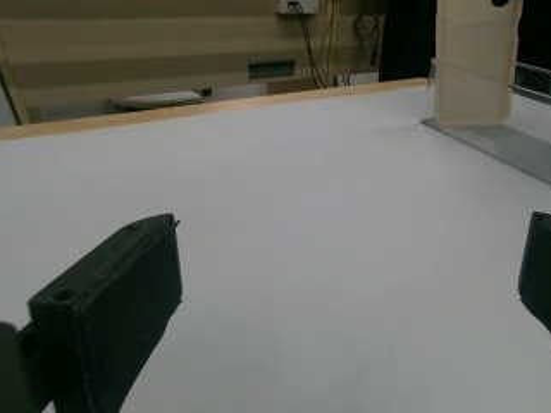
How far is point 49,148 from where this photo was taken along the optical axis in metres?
0.356

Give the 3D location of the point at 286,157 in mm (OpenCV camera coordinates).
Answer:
(11, -46, 351)

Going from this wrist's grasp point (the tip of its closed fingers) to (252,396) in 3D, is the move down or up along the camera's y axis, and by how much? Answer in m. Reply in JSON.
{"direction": "down", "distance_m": 0.073}

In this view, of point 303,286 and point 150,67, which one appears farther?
point 150,67

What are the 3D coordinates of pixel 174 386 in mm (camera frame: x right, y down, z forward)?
(-43, 78, 165)

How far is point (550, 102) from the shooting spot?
1.179 feet

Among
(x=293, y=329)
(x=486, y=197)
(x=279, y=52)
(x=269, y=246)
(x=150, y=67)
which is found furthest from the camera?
(x=279, y=52)

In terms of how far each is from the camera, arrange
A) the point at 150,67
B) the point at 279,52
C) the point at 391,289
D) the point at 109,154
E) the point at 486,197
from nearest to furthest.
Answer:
the point at 391,289 < the point at 486,197 < the point at 109,154 < the point at 150,67 < the point at 279,52

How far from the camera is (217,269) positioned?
0.226 m

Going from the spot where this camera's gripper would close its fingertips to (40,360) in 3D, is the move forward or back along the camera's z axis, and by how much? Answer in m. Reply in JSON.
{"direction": "back", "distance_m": 0.052}

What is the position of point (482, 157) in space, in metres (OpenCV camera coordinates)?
(0.209, -0.049, 0.358)

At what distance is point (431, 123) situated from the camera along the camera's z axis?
426mm

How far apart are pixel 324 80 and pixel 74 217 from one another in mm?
1580

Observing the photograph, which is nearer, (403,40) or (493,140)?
(493,140)

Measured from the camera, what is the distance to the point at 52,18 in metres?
1.176

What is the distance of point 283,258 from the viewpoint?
0.233 m

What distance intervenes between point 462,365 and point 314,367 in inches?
2.76

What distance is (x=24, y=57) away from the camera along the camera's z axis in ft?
3.946

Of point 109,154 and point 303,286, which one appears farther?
point 109,154

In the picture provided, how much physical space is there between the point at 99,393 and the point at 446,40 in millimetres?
452

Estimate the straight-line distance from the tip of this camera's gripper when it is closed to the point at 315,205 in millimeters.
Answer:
171

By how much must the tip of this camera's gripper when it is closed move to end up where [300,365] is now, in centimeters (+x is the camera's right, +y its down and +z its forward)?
(-0.8, 6.6, 5.9)

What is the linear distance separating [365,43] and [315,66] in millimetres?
262

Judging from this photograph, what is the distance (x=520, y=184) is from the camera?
0.313 metres

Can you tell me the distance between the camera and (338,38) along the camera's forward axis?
1.600 meters

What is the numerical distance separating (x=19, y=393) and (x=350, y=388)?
5.54 inches

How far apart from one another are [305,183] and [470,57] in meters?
0.251
